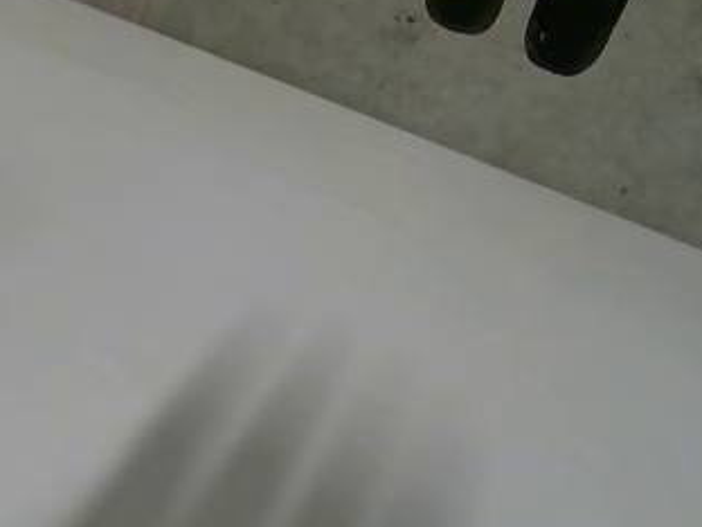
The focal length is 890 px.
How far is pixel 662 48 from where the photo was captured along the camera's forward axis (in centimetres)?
63.0

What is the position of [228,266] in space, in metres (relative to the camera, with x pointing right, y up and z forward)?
(-0.061, -0.002, 0.438)

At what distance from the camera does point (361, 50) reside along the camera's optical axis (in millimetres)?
674

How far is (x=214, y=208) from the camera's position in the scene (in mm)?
478

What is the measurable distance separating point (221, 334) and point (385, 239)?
0.156 m

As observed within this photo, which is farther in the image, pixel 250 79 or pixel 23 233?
pixel 250 79

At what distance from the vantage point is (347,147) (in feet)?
1.997

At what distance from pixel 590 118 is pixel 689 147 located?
0.067 m

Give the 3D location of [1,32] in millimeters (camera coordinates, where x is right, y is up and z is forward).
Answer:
(-235, 156, 568)

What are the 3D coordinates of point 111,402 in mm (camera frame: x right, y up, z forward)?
(-90, -52, 325)

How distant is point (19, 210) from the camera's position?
1.336ft

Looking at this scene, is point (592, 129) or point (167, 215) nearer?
point (167, 215)

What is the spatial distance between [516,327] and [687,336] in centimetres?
10.5

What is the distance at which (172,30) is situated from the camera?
70.0cm

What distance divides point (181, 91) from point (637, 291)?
31.3 cm

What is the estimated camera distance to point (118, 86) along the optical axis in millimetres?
558

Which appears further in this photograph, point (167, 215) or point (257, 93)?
point (257, 93)

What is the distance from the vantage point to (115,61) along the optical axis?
1.967ft

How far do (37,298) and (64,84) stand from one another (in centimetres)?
21.9

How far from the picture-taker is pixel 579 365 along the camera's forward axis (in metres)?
0.464

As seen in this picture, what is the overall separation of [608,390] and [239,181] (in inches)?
8.83
